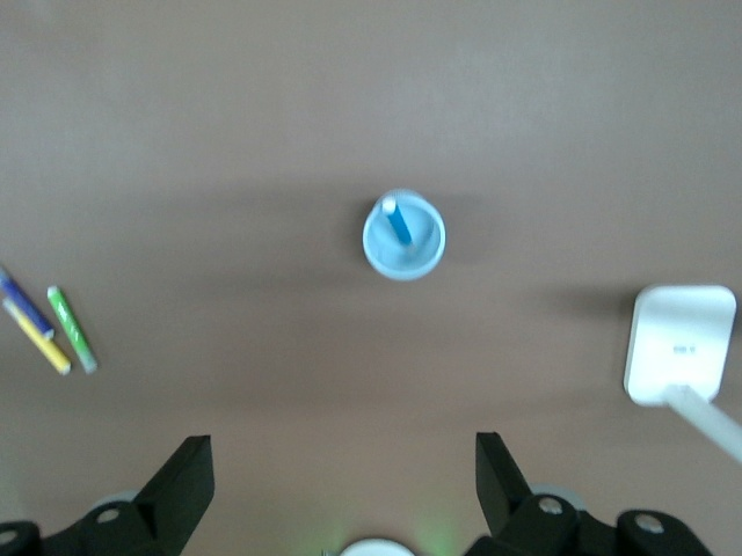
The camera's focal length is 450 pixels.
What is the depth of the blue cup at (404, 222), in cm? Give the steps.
Physical size ≈ 9.9 cm
Endpoints: (404, 190), (404, 279)
Size in the image = 279 - 190 = 89 px
Distance from the camera = focal length · physical size / size in the image = 450 · 9.9 / 89 = 50.1 cm
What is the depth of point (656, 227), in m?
0.56
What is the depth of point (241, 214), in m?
0.60
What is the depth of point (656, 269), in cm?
57.6
